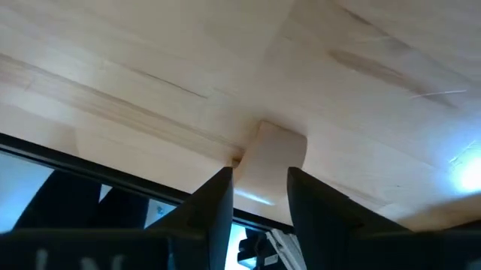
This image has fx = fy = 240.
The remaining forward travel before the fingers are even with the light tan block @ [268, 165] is 3.3 cm.
